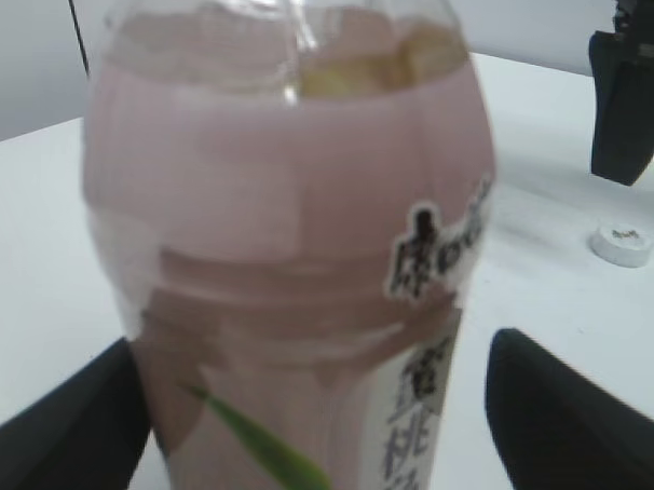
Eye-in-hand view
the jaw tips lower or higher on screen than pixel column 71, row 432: higher
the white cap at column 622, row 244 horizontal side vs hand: right
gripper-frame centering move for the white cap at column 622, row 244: 16.7 cm right; 4.5 cm down
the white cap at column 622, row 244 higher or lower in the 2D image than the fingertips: higher
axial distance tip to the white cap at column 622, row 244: 16.8 cm
